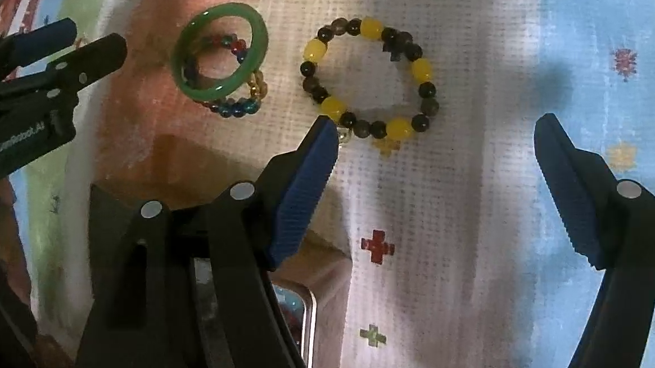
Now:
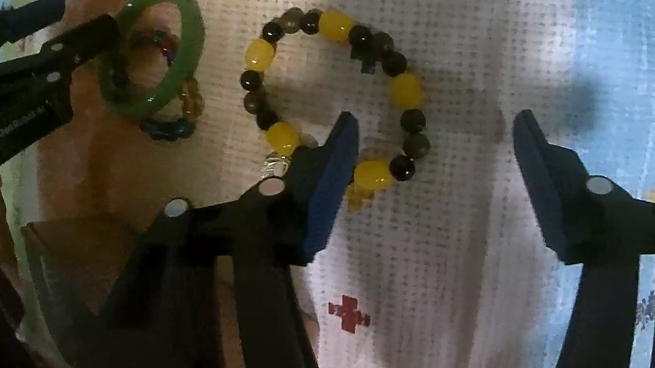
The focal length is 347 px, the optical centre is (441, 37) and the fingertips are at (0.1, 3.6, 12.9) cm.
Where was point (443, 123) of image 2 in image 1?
[447, 92]
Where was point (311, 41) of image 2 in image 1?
[353, 41]
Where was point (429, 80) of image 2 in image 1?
[437, 63]
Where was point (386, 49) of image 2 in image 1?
[407, 43]
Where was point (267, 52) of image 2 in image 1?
[320, 49]
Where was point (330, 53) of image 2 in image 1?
[367, 48]
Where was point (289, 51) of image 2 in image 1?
[336, 48]
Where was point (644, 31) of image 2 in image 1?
[593, 25]
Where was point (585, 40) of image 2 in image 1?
[547, 33]
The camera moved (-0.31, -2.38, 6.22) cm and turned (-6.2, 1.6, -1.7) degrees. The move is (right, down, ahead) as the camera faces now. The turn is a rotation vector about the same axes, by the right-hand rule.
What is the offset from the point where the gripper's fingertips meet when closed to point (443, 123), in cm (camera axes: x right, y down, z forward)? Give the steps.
In image 1: (447, 92)
Lens distortion: small
With the camera's turn undone = (447, 92) rotated by (6.2, -1.6, 1.7) degrees = (436, 54)
Shift in y = 54 - 123 = -69 px
Pixels from centre = 54 - 37 = 17 px
Depth = (focal length · move down - pixels from centre · move ahead) / shift = (347 · (-2.38) - 17 · 6.22) / (-69) = (-825.86 - 105.74) / (-69) = -931.6 / (-69) = 13.5 cm
Right of the camera = (x - centre x) · depth / focal length = (443 - 441) · 13.5 / 347 = 0.1 cm
Down from the camera = (y - centre y) · depth / focal length = (123 - 37) · 13.5 / 347 = 3.3 cm
Offset = (right, down, depth) - fingertips = (0.1, 3.3, 13.5) - (0.1, 3.6, 12.9) = (0.0, -0.3, 0.6) cm
Between the fingers? maybe
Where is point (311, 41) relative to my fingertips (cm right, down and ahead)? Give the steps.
In image 1: (353, 41)
Lens distortion: small
With the camera's turn undone = (353, 41) rotated by (6.2, -1.6, 1.7) degrees = (343, 0)
Shift in y = 0 - 41 = -41 px
Pixels from centre = 0 - 37 = -37 px
Depth = (focal length · move down - pixels from centre · move ahead) / shift = (347 · (-2.38) - (-37) · 6.22) / (-41) = (-825.86 - (-230.14)) / (-41) = -595.72 / (-41) = 14.5 cm
Right of the camera ≈ -5.7 cm
Down from the camera ≈ 0.2 cm
Offset = (right, down, depth) - fingertips = (-5.7, 0.2, 14.5) - (0.1, 3.6, 12.9) = (-5.8, -3.4, 1.6) cm
Between the fingers? no
